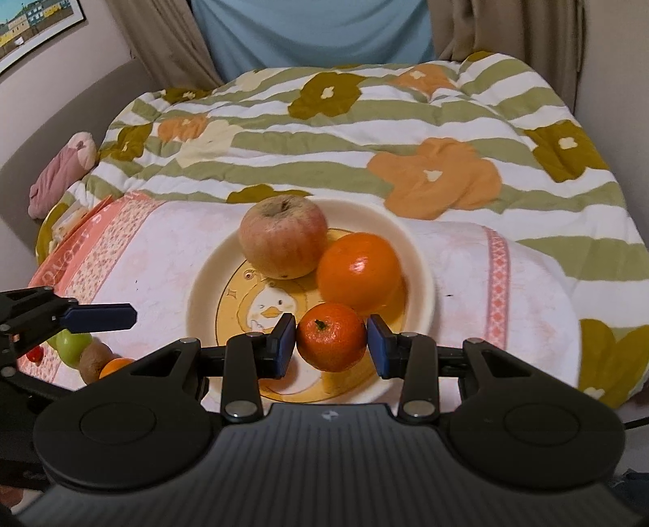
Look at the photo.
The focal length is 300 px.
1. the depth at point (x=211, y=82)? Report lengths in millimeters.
~1345 millimeters
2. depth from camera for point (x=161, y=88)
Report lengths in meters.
~1.383 meters
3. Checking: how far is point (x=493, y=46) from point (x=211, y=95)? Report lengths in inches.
~49.3 inches
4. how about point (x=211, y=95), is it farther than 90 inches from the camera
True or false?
false
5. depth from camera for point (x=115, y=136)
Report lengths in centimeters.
~103.0 centimeters
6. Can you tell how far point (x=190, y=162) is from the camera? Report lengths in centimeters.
~85.5 centimeters
